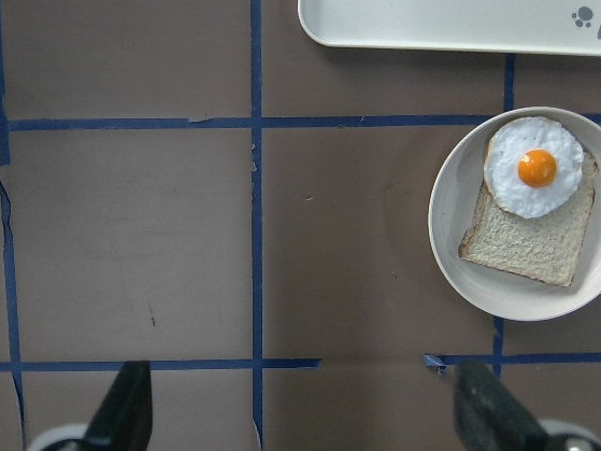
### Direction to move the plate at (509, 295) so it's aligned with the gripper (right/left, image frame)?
left

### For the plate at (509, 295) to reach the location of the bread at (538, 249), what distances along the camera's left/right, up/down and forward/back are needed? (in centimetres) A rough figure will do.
right: 2 centimeters; up: 5 centimeters; back: 1 centimeter

